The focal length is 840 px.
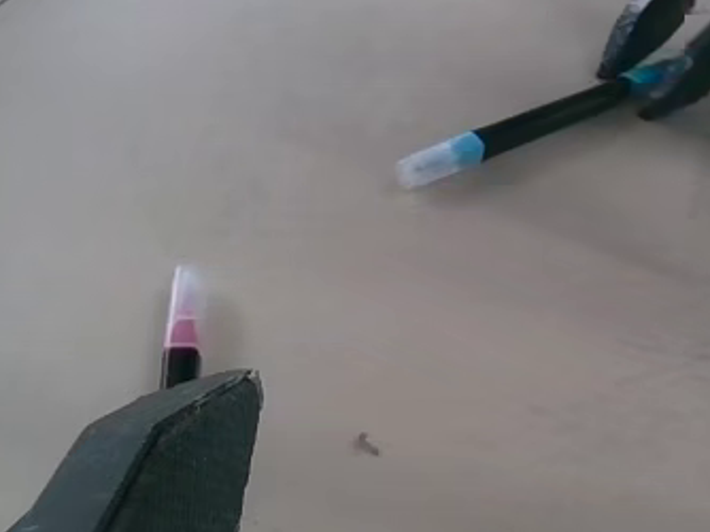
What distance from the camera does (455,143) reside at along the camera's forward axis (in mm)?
296

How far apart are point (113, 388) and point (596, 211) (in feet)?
0.541

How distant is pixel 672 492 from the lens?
207 millimetres

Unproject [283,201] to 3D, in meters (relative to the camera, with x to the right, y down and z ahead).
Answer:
(-0.022, -0.020, 0.284)

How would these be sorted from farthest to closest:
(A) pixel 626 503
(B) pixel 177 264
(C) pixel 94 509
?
(B) pixel 177 264 → (A) pixel 626 503 → (C) pixel 94 509

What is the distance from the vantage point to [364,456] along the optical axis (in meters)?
0.216

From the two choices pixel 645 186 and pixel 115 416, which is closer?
pixel 115 416

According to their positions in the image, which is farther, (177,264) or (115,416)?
(177,264)

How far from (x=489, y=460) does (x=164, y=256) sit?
0.116 m

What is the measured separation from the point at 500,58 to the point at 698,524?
0.211 metres

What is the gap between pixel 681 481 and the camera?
8.25 inches

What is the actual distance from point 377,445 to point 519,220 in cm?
10.2

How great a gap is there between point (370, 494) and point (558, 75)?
20.3 cm

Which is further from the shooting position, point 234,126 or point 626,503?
point 234,126

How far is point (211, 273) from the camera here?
25.9 cm

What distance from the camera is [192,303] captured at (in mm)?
248

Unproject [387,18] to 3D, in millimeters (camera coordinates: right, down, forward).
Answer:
(15, -104, 368)

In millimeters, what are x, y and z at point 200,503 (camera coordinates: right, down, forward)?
(-15, 23, 82)

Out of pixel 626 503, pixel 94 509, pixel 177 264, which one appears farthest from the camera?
pixel 177 264

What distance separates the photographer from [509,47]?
0.351 meters

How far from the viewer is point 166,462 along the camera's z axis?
2.97 inches

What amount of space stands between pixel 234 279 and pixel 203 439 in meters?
0.175

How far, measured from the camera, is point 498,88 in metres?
0.332
